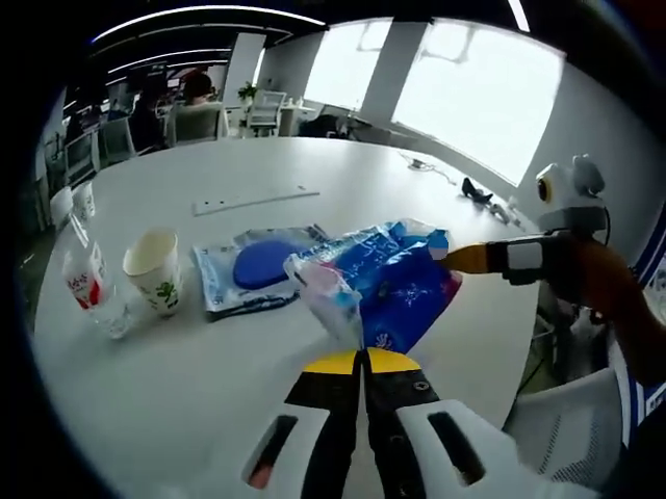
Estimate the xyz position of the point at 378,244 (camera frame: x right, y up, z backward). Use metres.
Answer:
(0.019, 0.009, -0.176)

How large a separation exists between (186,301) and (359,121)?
9.050 ft

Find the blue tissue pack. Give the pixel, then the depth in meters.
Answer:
(380, 286), 0.146 meters

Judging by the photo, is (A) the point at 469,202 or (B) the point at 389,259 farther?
(A) the point at 469,202

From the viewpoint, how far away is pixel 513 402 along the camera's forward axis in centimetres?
20.9

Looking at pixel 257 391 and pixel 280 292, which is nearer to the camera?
pixel 257 391

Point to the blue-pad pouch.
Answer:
[255,268]

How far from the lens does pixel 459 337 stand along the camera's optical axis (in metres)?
0.287

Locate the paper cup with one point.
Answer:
[152, 268]

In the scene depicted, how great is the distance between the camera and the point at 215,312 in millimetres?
203

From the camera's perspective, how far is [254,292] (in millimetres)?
245

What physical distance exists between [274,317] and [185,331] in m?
0.111

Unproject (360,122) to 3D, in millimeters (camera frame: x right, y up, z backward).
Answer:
(69, 1643, -2351)

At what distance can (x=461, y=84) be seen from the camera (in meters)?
1.660

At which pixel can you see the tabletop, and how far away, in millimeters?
[209, 353], 175 millimeters

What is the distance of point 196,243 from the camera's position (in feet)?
0.916

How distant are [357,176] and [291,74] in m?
4.803

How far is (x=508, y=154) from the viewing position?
1.627 m

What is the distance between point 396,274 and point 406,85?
297.7cm

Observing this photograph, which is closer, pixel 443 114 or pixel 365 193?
pixel 365 193

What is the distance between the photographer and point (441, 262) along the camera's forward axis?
0.597ft
